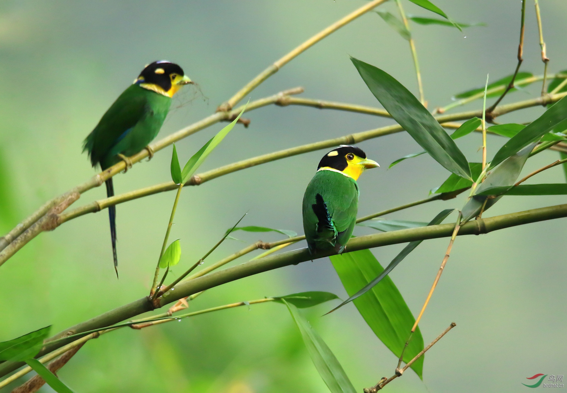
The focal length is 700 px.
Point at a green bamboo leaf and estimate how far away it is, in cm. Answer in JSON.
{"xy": [380, 304], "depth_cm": 86.6}
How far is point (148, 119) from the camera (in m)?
1.265
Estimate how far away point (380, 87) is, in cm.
73.8
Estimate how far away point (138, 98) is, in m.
1.255
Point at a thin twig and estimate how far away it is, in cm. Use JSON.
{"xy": [165, 241], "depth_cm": 73.2}
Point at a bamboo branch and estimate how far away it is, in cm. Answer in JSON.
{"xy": [407, 366], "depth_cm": 66.3}
